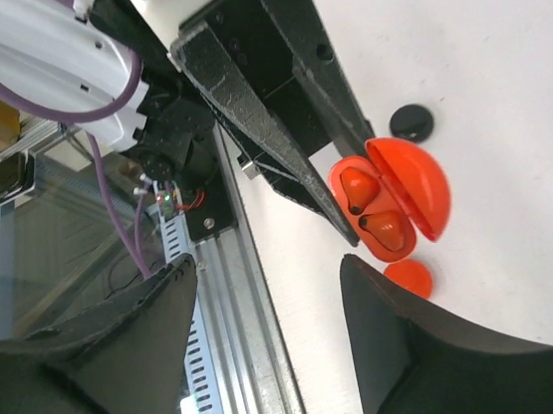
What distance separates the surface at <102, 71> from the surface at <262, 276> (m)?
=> 0.280
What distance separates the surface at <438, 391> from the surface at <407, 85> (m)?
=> 0.471
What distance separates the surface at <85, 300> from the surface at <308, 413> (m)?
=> 0.379
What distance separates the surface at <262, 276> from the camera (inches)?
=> 18.4
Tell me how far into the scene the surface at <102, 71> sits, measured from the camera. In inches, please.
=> 11.7
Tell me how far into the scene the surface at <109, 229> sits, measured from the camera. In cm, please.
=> 61.3
